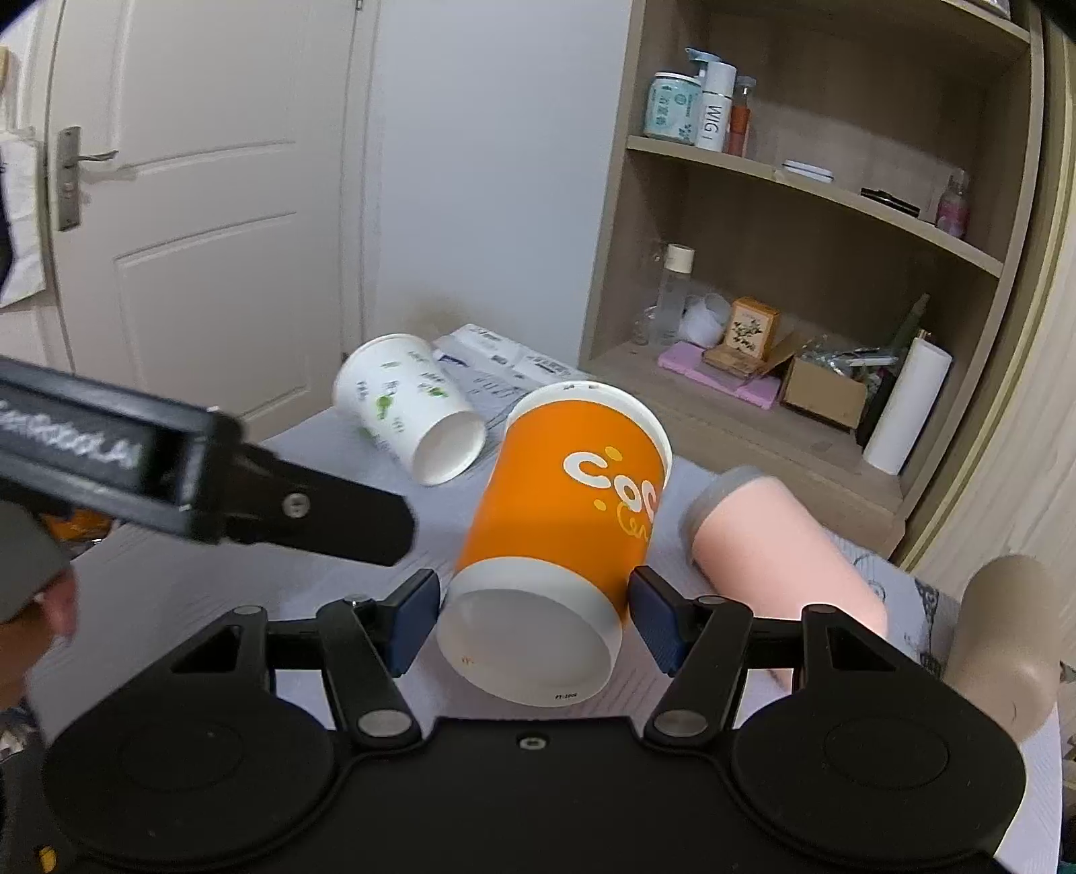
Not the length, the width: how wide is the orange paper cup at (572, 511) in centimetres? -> 4.7
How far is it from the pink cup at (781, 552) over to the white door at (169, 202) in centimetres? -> 115.1
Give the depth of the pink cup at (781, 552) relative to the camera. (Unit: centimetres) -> 20.4
